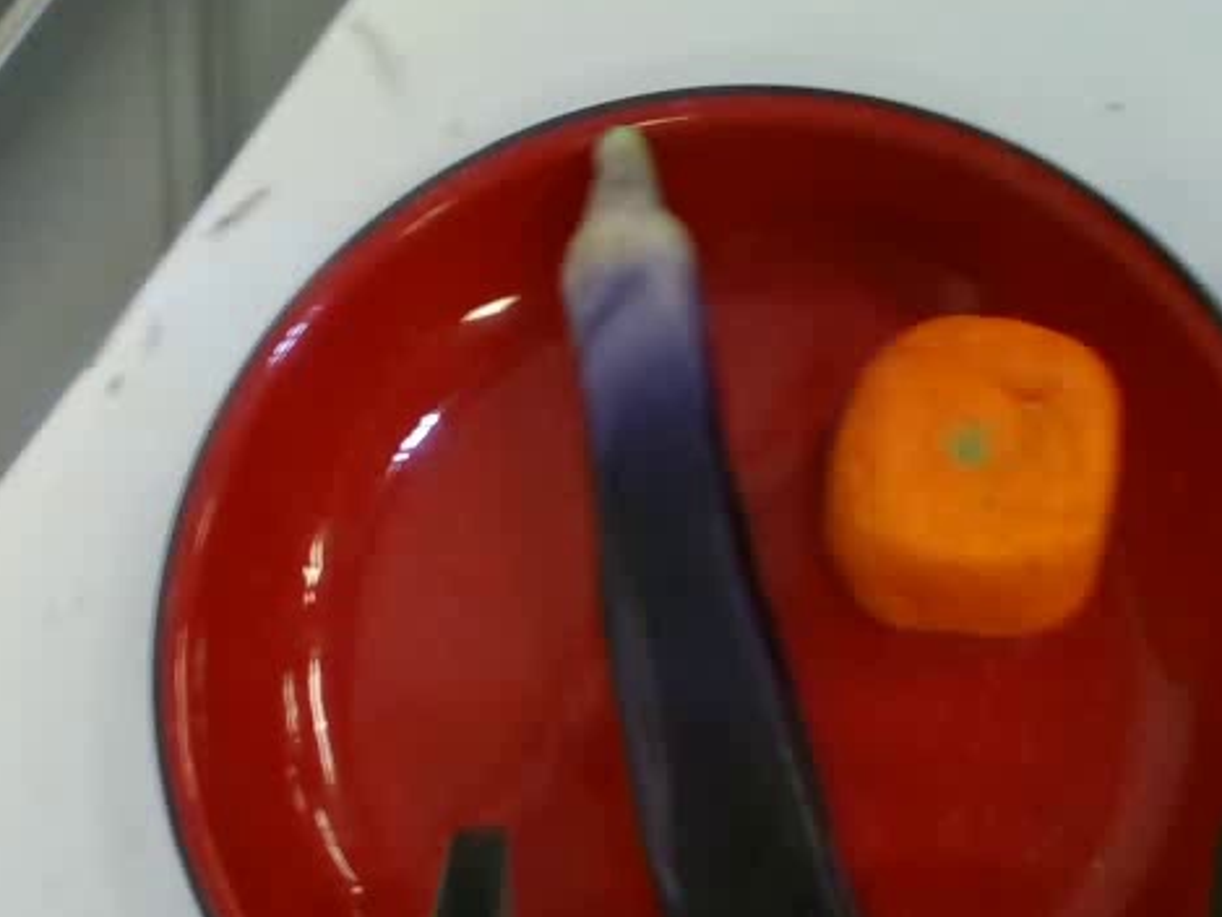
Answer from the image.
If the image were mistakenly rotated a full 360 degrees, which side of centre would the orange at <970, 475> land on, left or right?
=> right
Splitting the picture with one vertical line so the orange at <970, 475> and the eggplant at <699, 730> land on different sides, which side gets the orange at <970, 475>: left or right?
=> right
